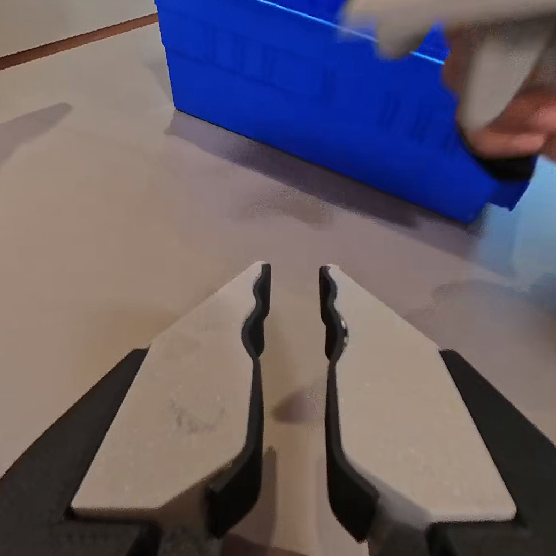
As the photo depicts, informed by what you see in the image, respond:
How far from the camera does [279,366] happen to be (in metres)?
0.220

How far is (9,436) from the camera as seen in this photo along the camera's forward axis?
181mm

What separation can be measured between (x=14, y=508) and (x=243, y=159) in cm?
31.1

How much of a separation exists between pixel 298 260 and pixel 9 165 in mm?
205

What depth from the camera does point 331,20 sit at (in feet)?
1.515

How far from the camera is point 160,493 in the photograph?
65mm

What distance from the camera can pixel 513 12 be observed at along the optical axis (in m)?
0.110

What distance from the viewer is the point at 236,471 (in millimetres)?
68

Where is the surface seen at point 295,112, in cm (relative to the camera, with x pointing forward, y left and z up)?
(33.0, -1.4, 12.1)

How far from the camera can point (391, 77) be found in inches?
10.90

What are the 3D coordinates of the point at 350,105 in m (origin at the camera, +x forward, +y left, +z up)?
(0.303, -0.051, 0.117)

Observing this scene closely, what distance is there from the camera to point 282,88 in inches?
12.62

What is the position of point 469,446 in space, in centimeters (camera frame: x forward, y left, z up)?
(7.0, -3.3, -2.9)

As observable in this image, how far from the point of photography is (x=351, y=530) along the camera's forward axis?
7.4 cm
